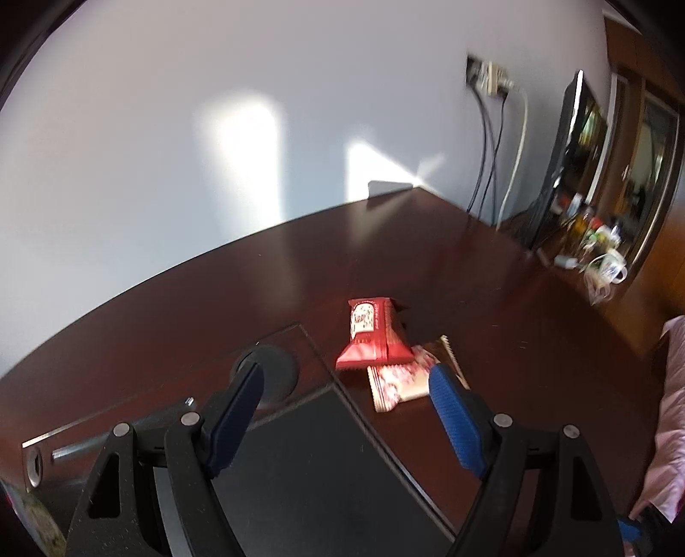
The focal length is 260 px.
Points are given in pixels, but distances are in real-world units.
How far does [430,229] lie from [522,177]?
67.3cm

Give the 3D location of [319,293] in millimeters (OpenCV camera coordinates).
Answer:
(-26, -1, 276)

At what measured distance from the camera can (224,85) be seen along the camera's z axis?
0.212 m

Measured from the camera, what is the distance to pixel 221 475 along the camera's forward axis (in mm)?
143

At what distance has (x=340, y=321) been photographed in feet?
0.816

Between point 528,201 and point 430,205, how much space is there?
777 mm

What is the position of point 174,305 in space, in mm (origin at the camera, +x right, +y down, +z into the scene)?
(-202, 13, 265)

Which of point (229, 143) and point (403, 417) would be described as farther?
point (229, 143)

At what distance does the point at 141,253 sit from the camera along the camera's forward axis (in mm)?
277

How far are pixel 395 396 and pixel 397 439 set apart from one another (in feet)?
0.110

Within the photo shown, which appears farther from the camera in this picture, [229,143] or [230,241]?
[230,241]

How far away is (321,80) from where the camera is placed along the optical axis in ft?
0.874

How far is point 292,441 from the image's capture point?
168 millimetres

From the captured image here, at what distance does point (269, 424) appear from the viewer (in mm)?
177

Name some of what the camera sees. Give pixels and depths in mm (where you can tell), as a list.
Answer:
- pale pink-and-white packet [400, 384]: 181 mm
- red packet [373, 339]: 196 mm
- monitor [574, 142]
- round cable grommet [266, 377]
- black desk mat [308, 471]: 152 mm

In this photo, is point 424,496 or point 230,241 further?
point 230,241

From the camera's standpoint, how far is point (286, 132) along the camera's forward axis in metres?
0.296

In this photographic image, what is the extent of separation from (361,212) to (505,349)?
0.954ft
